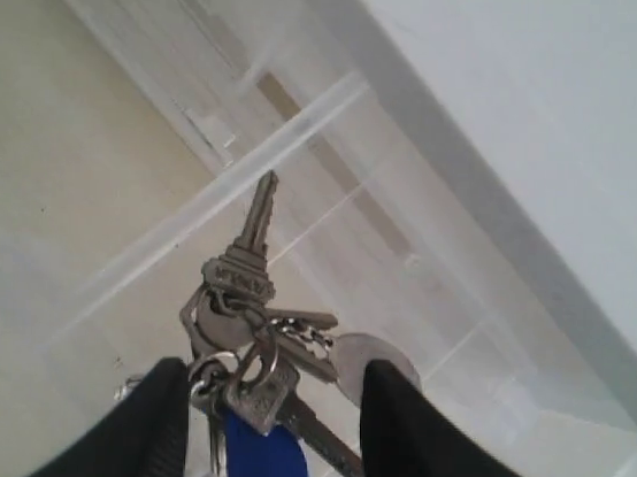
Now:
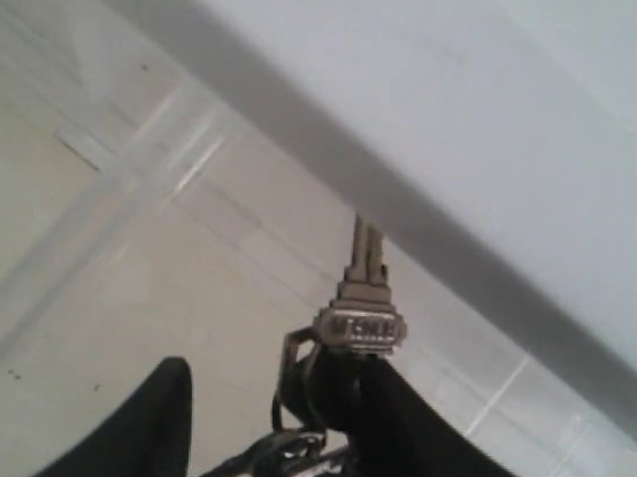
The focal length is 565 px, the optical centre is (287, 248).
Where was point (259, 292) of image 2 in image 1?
[289, 283]
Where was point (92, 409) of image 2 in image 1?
[147, 351]
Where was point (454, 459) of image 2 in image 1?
on the gripper
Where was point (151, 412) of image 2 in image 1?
on the gripper
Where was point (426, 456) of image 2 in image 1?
on the gripper
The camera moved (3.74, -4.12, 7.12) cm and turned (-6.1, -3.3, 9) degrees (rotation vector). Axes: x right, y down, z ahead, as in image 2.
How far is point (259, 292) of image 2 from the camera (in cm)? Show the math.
Same point in image 1: (289, 283)
Lens distortion: small
Without the rotation = (289, 283) rotated by (6.1, 3.3, -9) degrees = (322, 220)
Parallax in y = 220 - 292 = -72 px
Pixels from centre = 220 - 248 = -28 px
Depth = (focal length * move down - pixels from centre * move ahead) / parallax = (565 * (-4.12) - (-28) * 7.12) / (-72) = (-2327.8 - (-199.36)) / (-72) = -2128.44 / (-72) = 29.6 cm
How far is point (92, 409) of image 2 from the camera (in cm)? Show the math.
Same point in image 1: (147, 351)
Lens distortion: small
Without the rotation = (147, 351) rotated by (6.1, 3.3, -9) degrees = (195, 307)
Parallax in x = 195 - 92 = 103 px
Pixels from centre = 195 - 287 = -92 px
Depth = (focal length * move right - pixels from centre * move ahead) / parallax = (565 * 3.74 - (-92) * 7.12) / 103 = (2113.1 - (-655.04)) / 103 = 2768.14 / 103 = 26.9 cm
